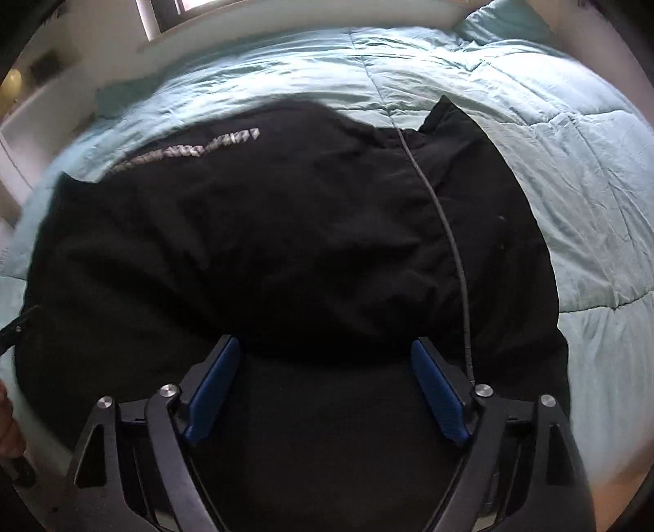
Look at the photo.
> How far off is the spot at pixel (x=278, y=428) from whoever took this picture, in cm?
It's roughly 8.3 cm from the lens.
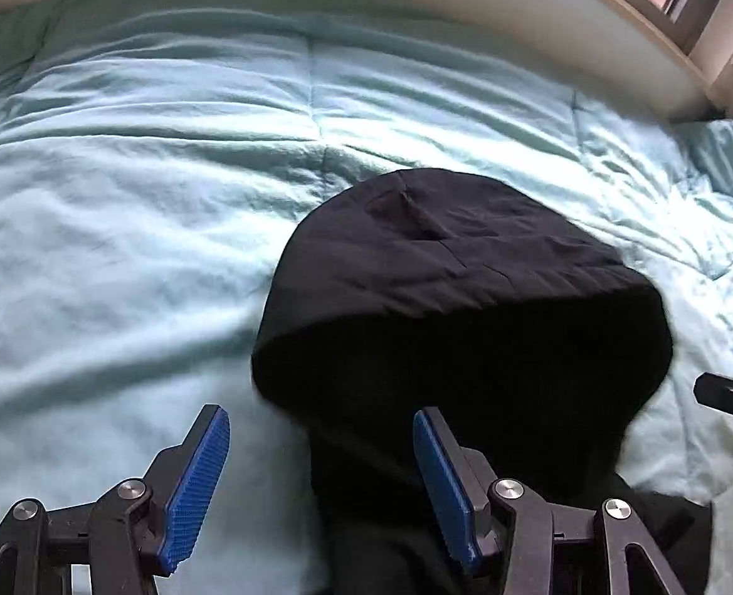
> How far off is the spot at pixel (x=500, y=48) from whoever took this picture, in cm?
It's roughly 48.4 cm from the lens.
